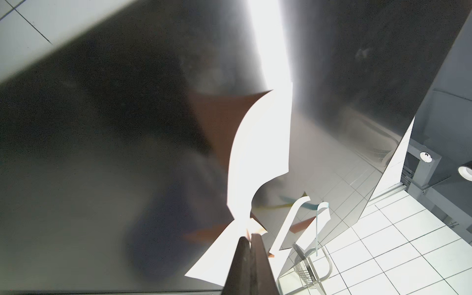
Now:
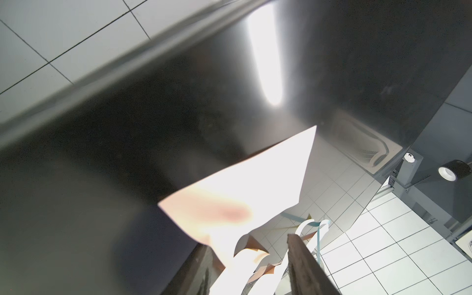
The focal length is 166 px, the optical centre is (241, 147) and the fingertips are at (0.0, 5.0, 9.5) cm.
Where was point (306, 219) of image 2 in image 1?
[301, 197]
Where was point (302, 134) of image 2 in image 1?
[281, 89]
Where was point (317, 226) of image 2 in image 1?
[314, 210]
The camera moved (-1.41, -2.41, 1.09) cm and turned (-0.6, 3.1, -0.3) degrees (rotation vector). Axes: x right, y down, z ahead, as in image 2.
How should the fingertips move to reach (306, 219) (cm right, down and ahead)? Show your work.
Match in image 1: (301, 197)
Lens distortion: small
Corrected for the turn = (301, 197) rotated by (0.6, -3.1, 0.3) degrees = (291, 195)
Shift in y = 195 − 219 = -24 px
Pixels from centre = 195 − 147 = 48 px
Depth = (focal length × move down − pixels from centre × move ahead) / shift = (166 × (-2.41) − 48 × 1.09) / (-24) = (-400.06 − 52.32) / (-24) = -452.38 / (-24) = 18.8 cm
Right of the camera ≈ 7.4 cm
Down from the camera ≈ 7.7 cm
Offset = (right, down, depth) − fingertips = (7.4, 7.7, 18.8) − (0.0, 5.0, 9.5) = (7.4, 2.7, 9.3) cm
Would the fingertips close on that exact spot? no
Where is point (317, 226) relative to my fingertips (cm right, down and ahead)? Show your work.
Match in image 1: (314, 210)
Lens distortion: small
Corrected for the turn = (314, 210) rotated by (0.6, -3.1, 0.3) degrees = (303, 207)
Shift in y = 207 − 226 = -19 px
Pixels from centre = 207 − 147 = 60 px
Depth = (focal length × move down − pixels from centre × move ahead) / shift = (166 × (-2.41) − 60 × 1.09) / (-19) = (-400.06 − 65.4) / (-19) = -465.46 / (-19) = 24.5 cm
Right of the camera ≈ 11.2 cm
Down from the camera ≈ 11.0 cm
Offset = (right, down, depth) − fingertips = (11.2, 11.0, 24.5) − (0.0, 5.0, 9.5) = (11.2, 6.0, 15.0) cm
Would the fingertips close on that exact spot? no
